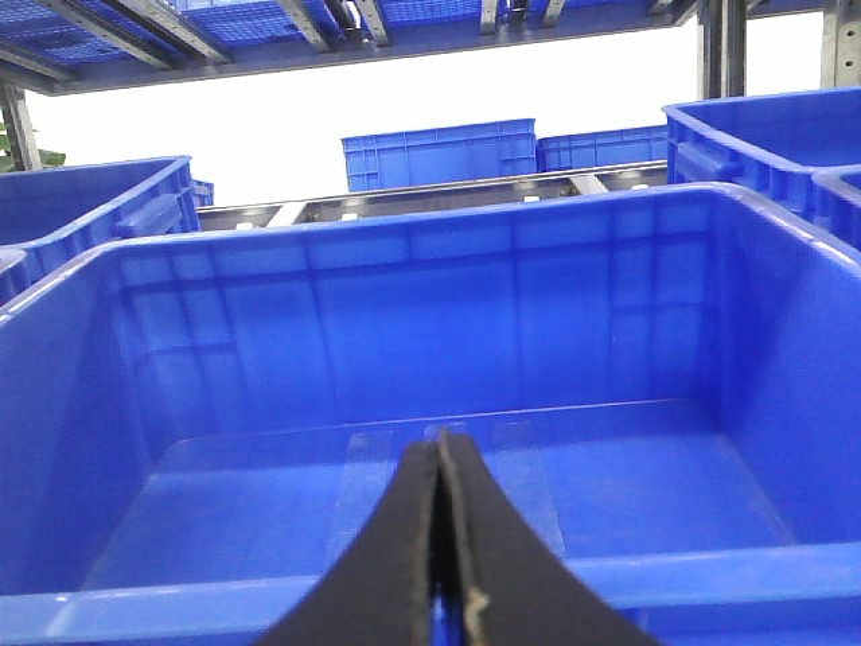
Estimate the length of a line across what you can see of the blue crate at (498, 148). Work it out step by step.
True span ≈ 42.9 cm
Edges: (346, 165), (534, 145)
Span in pixels = √((534 - 346)² + (165 - 145)²) = 189 px
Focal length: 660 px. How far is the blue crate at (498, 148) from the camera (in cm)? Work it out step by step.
Depth = focal length · true span / span in pixels = 660 · 42.9 / 189 = 149.8 cm
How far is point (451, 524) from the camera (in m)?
0.088
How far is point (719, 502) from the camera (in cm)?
39.8
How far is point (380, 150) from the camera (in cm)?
150.5
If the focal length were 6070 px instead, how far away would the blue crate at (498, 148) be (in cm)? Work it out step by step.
Depth = focal length · true span / span in pixels = 6070 · 42.9 / 189 = 1377.8 cm
